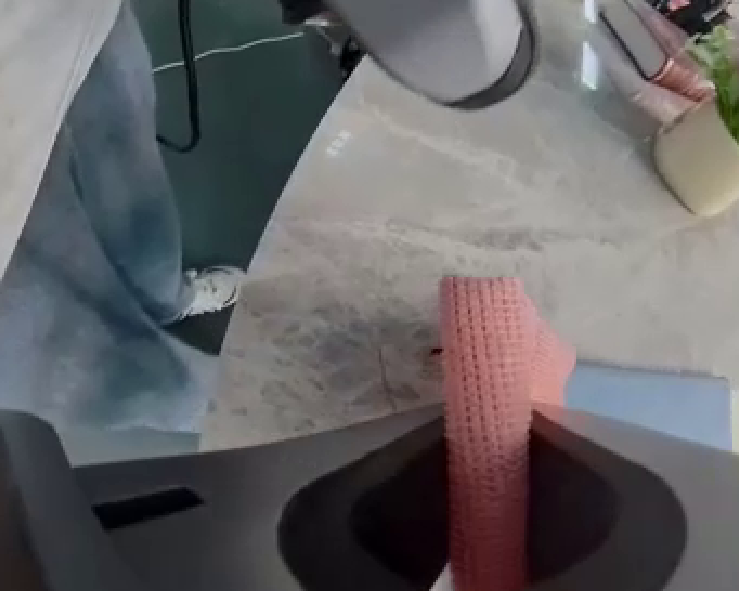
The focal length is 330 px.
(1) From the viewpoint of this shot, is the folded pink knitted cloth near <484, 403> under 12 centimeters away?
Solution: yes
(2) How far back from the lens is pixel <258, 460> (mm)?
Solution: 72 millimeters
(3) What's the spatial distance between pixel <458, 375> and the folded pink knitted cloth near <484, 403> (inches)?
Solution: 0.4 inches
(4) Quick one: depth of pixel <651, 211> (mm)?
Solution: 196 millimeters
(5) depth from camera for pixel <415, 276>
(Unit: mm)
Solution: 160 millimeters
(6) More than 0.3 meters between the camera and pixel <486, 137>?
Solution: no
